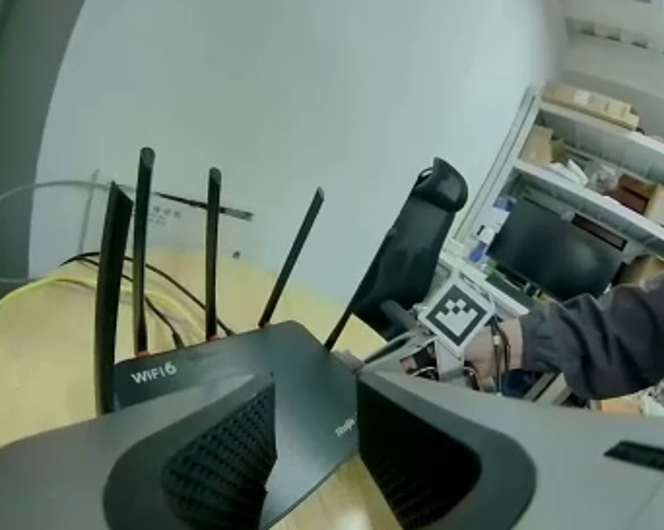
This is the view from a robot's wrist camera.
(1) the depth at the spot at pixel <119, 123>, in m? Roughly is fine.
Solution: ~0.36 meters
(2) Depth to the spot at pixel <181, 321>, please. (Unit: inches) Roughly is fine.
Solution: ~14 inches
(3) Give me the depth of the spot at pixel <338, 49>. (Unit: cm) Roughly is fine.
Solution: ~50 centimeters
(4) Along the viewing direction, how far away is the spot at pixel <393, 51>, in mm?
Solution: ~569 millimeters
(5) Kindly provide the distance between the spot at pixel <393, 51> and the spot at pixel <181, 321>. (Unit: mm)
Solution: ~702 millimeters
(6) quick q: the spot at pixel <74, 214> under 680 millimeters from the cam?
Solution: yes
